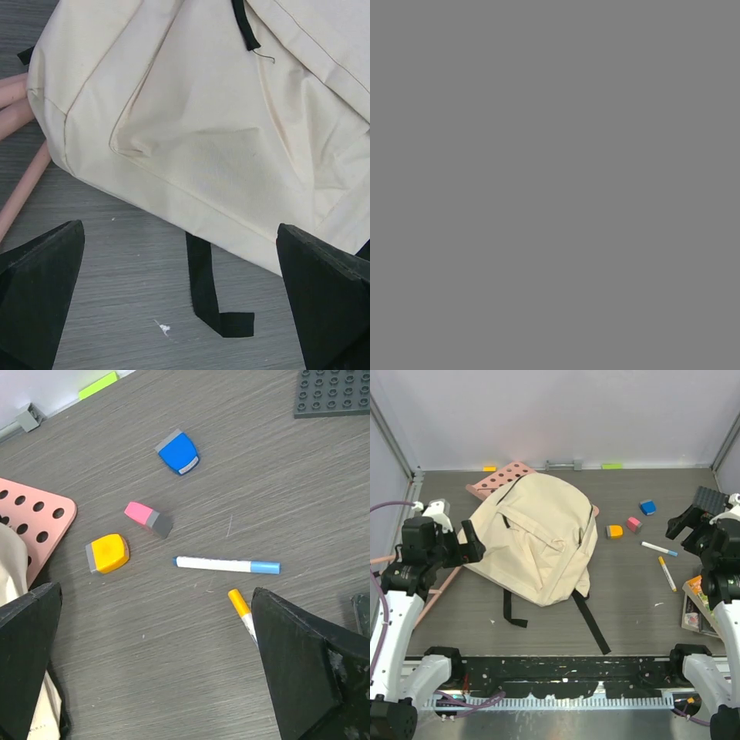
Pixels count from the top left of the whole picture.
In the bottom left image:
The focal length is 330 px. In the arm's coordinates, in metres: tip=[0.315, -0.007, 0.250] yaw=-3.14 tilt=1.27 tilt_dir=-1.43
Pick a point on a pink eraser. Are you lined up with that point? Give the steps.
Pink eraser: pixel (148, 519)
Going straight down, the gripper lands at: (246, 643)
Offset right in the picture ≈ -0.095 m
Offset up in the picture ≈ 0.142 m
Picture right, in the arm's axes = (cos(yaw), sin(yaw)) = (cos(-3.14), sin(-3.14)) = (-1.000, -0.002)
Picture up, in the arm's axes = (-sin(yaw), cos(yaw)) = (0.002, -1.000)
Move = offset right * picture right + offset up * picture up = -0.095 * (-1.000, -0.002) + 0.142 * (0.002, -1.000) = (0.095, -0.142) m
Goal = tip + move = (0.315, -0.007) + (0.095, -0.142) = (0.410, -0.149) m
Distance to move = sqrt(0.095^2 + (-0.142)^2) = 0.171 m
Lined up (within 0.02 m)? 0.171 >= 0.02, so no
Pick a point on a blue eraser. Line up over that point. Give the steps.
Blue eraser: pixel (177, 452)
Going straight down, the gripper lands at: (246, 643)
Offset right in the picture ≈ -0.064 m
Offset up in the picture ≈ 0.241 m
Picture right, in the arm's axes = (cos(yaw), sin(yaw)) = (cos(-3.14), sin(-3.14)) = (-1.000, -0.002)
Picture up, in the arm's axes = (-sin(yaw), cos(yaw)) = (0.002, -1.000)
Move = offset right * picture right + offset up * picture up = -0.064 * (-1.000, -0.002) + 0.241 * (0.002, -1.000) = (0.064, -0.241) m
Goal = tip + move = (0.315, -0.007) + (0.064, -0.241) = (0.379, -0.248) m
Distance to move = sqrt(0.064^2 + (-0.241)^2) = 0.249 m
Lined up to begin with (within 0.02 m)? 0.249 >= 0.02, so no
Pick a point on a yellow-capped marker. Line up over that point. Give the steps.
Yellow-capped marker: pixel (240, 609)
Going straight down, the gripper lands at: (246, 643)
Offset right in the picture ≈ -0.002 m
Offset up in the picture ≈ 0.035 m
Picture right, in the arm's axes = (cos(yaw), sin(yaw)) = (cos(-3.14), sin(-3.14)) = (-1.000, -0.002)
Picture up, in the arm's axes = (-sin(yaw), cos(yaw)) = (0.002, -1.000)
Move = offset right * picture right + offset up * picture up = -0.002 * (-1.000, -0.002) + 0.035 * (0.002, -1.000) = (0.002, -0.035) m
Goal = tip + move = (0.315, -0.007) + (0.002, -0.035) = (0.317, -0.042) m
Distance to move = sqrt(0.002^2 + (-0.035)^2) = 0.035 m
Lined up to begin with (within 0.02 m)? 0.035 >= 0.02, so no
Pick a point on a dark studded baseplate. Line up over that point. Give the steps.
Dark studded baseplate: pixel (359, 388)
Going straight down, the gripper lands at: (246, 643)
Offset right in the picture ≈ 0.153 m
Offset up in the picture ≈ 0.278 m
Picture right, in the arm's axes = (cos(yaw), sin(yaw)) = (cos(-3.14), sin(-3.14)) = (-1.000, -0.002)
Picture up, in the arm's axes = (-sin(yaw), cos(yaw)) = (0.002, -1.000)
Move = offset right * picture right + offset up * picture up = 0.153 * (-1.000, -0.002) + 0.278 * (0.002, -1.000) = (-0.152, -0.278) m
Goal = tip + move = (0.315, -0.007) + (-0.152, -0.278) = (0.163, -0.285) m
Distance to move = sqrt((-0.152)^2 + (-0.278)^2) = 0.317 m
Lined up to begin with (within 0.02 m)? 0.317 >= 0.02, so no
